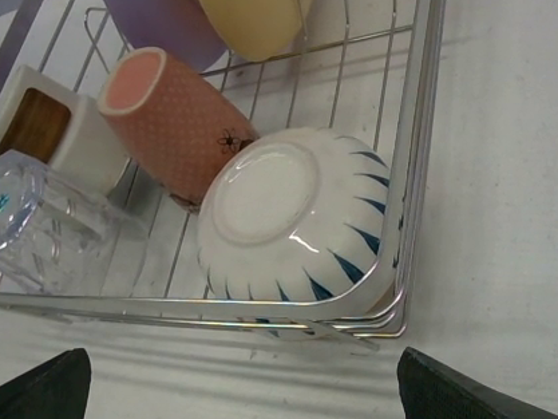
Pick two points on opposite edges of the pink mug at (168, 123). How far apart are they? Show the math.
True size ≈ 5.7 cm
Edges: (135, 160), (208, 81)
Size in the image = √((208 − 135)² + (160 − 81)²) = 108 px
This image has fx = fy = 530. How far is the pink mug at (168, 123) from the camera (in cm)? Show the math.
Distance from the camera = focal length × true size / size in the image = 530 × 5.7 / 108 = 28.0 cm
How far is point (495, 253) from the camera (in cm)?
25.9
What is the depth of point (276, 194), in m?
0.238
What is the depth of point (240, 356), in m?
0.309
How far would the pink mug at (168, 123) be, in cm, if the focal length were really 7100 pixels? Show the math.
Distance from the camera = focal length × true size / size in the image = 7100 × 5.7 / 108 = 374.7 cm
